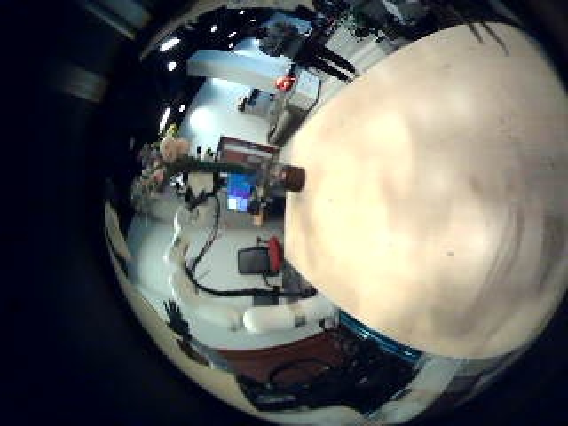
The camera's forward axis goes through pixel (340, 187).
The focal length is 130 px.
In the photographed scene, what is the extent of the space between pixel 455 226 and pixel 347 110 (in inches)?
16.91

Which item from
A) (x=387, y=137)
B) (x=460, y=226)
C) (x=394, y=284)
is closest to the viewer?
(x=460, y=226)

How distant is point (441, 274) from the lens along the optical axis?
0.15 metres

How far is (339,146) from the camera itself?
406 mm

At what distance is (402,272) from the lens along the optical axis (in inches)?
8.17

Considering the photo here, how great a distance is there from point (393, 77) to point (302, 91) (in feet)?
8.61

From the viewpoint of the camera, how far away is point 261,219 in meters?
1.23

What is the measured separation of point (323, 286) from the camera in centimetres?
37.8

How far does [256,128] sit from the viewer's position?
3562 millimetres

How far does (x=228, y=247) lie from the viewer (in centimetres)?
169.2

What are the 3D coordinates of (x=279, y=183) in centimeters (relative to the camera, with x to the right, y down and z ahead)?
(-26.0, -1.7, 52.9)

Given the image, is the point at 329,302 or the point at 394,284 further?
the point at 329,302

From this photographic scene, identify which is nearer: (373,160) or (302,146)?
(373,160)

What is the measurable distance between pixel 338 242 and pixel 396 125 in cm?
33.0

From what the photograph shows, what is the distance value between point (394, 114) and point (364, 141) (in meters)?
0.10

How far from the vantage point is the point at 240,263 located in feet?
5.12

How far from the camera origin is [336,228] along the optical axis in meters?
0.37

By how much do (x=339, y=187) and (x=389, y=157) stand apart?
0.17 m

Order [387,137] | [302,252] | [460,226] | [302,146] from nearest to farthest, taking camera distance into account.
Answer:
[460,226], [387,137], [302,252], [302,146]

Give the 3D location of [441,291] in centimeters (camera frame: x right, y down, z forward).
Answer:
(16.3, 17.0, 14.5)

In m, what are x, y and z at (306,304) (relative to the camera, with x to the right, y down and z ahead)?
(-0.122, 0.406, 0.357)

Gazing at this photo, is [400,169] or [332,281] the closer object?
[400,169]

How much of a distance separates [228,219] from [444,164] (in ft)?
9.63
